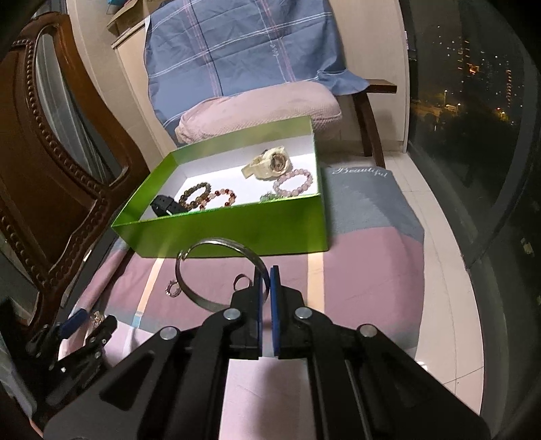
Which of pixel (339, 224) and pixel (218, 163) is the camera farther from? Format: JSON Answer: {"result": "pixel (218, 163)"}
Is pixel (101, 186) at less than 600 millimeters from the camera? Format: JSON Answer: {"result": true}
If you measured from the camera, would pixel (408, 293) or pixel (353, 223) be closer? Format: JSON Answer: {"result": "pixel (408, 293)"}
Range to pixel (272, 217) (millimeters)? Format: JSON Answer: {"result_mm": 174}
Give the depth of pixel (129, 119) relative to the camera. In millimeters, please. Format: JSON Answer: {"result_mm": 974}
